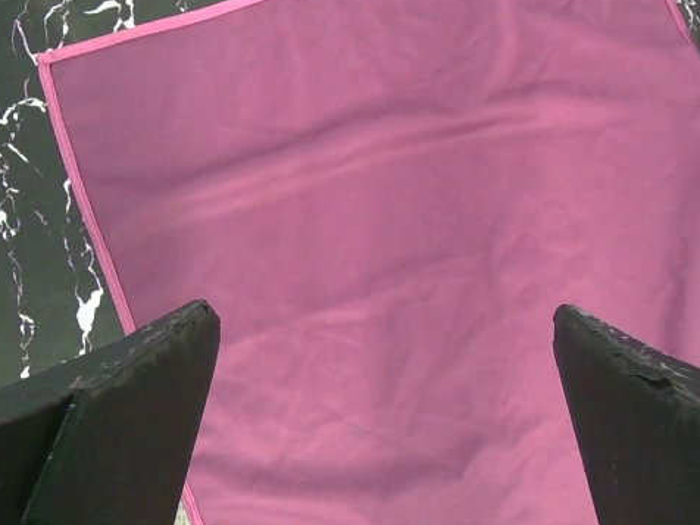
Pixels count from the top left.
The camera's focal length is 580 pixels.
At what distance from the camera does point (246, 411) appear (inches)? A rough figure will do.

Around 15 in.

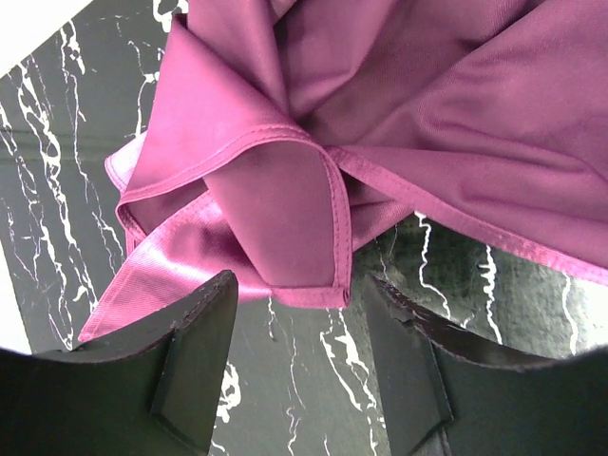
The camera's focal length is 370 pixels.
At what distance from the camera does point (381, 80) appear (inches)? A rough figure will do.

Around 6 in.

